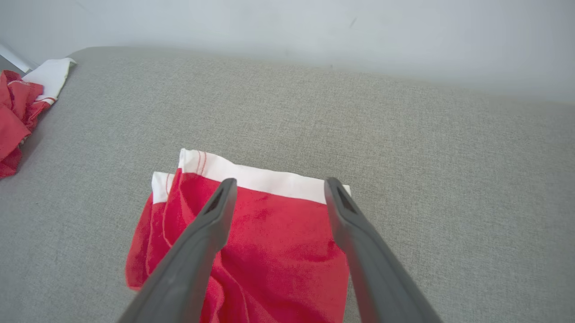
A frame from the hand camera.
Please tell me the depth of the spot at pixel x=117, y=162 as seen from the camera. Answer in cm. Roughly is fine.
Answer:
25 centimetres
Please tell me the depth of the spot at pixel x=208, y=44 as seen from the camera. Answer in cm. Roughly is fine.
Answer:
45 centimetres
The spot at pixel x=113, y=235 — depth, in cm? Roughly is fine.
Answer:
22 centimetres
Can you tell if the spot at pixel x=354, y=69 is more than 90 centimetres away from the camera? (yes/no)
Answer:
no
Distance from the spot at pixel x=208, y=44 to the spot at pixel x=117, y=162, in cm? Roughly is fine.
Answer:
32 centimetres
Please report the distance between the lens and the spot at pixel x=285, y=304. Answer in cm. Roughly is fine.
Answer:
15 centimetres
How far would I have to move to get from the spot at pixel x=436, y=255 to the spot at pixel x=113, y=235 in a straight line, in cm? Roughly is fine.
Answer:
30 centimetres
